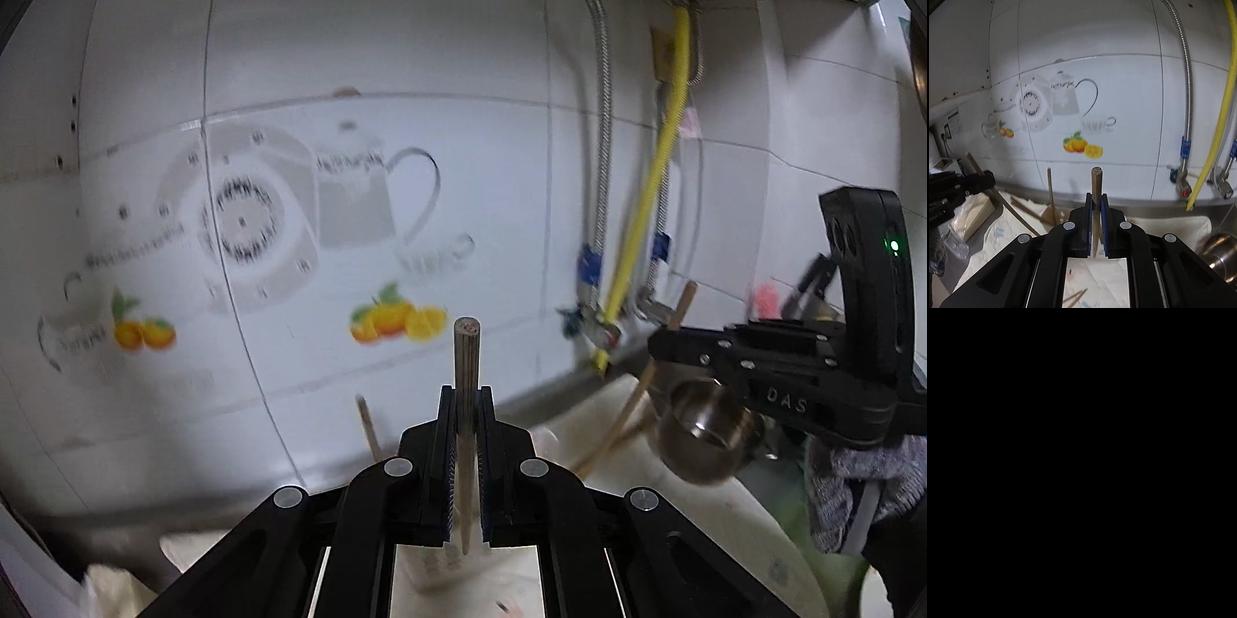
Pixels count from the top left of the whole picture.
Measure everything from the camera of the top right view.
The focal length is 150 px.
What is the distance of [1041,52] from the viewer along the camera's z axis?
273 mm

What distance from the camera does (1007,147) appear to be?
16.96 inches

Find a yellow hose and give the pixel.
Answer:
(1223, 106)

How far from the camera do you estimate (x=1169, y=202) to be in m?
0.335

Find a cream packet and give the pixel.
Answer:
(974, 218)

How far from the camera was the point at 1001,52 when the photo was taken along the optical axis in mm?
292

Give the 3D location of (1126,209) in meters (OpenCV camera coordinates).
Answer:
(0.120, 0.151, 0.366)

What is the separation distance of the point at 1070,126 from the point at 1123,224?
28.6 centimetres

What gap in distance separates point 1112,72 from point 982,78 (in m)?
0.364

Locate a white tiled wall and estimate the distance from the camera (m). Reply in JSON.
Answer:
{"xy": [1119, 94], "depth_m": 0.274}

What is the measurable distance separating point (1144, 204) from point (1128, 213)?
0.054 m

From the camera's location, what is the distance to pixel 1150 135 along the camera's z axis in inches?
11.42

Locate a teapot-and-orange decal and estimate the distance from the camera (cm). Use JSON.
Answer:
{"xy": [1071, 104], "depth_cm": 31.3}

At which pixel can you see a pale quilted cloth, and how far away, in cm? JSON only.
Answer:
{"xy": [1166, 225], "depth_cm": 33.4}

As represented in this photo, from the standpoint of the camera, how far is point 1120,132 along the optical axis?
0.308 meters

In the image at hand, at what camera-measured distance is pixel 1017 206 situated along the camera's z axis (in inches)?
10.43

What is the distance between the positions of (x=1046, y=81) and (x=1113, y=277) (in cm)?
50.6

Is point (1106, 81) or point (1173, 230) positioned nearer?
point (1106, 81)

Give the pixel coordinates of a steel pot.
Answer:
[1225, 256]

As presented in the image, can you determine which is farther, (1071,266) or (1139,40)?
(1071,266)

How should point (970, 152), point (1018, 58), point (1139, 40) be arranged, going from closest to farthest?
1. point (1139, 40)
2. point (1018, 58)
3. point (970, 152)

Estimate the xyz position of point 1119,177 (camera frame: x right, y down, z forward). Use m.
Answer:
(0.093, 0.059, 0.360)

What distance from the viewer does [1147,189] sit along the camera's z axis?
35.1 centimetres
